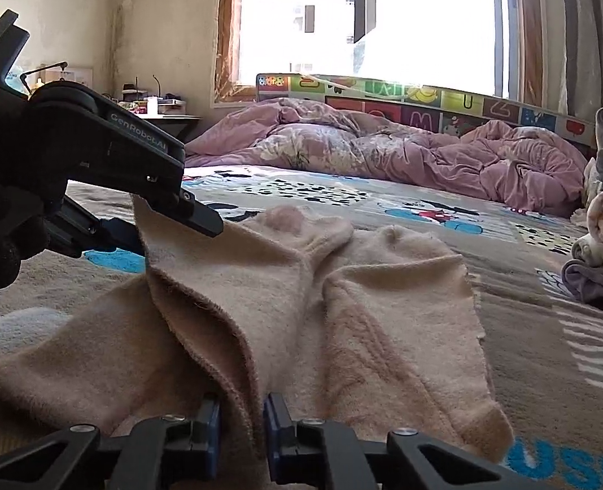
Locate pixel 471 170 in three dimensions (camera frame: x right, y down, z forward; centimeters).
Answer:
(61.9, -28.3, 143.2)

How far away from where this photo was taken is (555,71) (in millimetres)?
1482

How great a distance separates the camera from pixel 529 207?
4.027 ft

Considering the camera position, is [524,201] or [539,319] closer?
[539,319]

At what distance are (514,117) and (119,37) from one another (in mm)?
2157

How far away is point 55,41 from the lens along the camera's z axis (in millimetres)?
1776

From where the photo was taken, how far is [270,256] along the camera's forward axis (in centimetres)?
26.1

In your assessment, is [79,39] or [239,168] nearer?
[239,168]

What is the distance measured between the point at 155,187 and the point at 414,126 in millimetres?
1717

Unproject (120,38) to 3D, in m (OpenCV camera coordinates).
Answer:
(-1.024, -1.290, 2.152)

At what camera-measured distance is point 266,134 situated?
168.3 cm

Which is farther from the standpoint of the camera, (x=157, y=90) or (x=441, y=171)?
(x=157, y=90)

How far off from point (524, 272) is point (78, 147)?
496 mm

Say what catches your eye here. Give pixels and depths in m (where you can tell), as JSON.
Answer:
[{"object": "cluttered desk", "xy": [146, 113]}, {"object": "crumpled purple duvet", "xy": [360, 147], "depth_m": 1.536}, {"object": "beige fleece garment", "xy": [389, 316], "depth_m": 0.244}]

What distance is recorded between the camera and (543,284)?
44.8 cm

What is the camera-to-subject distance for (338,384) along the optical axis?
178 mm

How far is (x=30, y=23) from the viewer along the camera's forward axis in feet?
5.21

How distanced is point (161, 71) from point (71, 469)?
2398 millimetres
